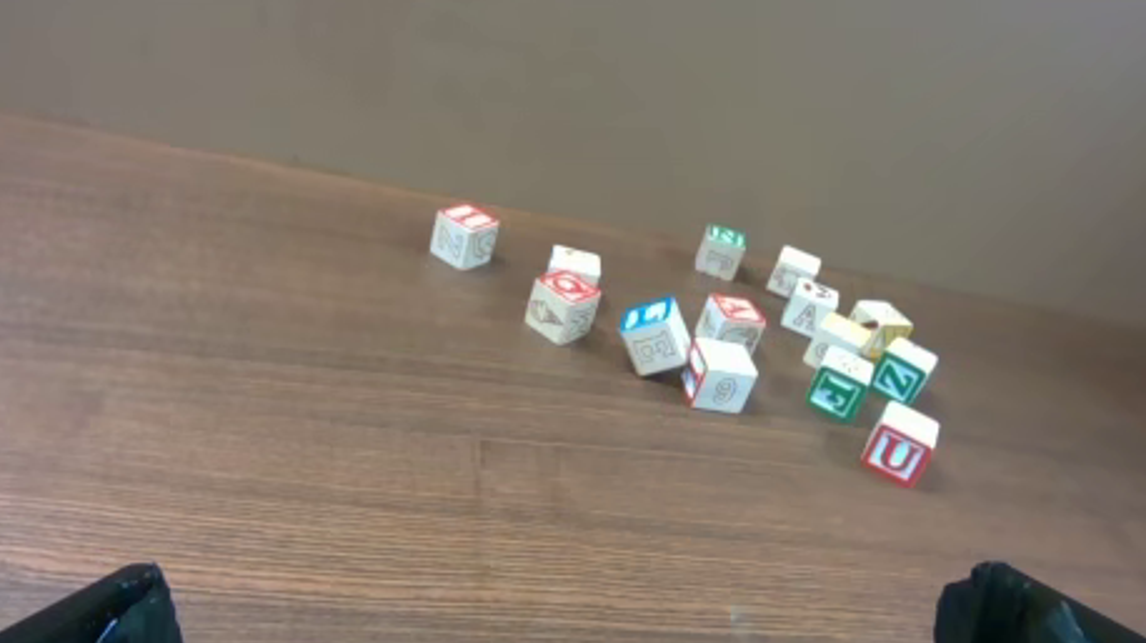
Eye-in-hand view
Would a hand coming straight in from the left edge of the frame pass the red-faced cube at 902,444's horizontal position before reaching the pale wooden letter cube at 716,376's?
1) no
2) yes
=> 1)
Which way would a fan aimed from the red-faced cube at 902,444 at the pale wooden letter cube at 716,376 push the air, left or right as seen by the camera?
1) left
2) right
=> 1)
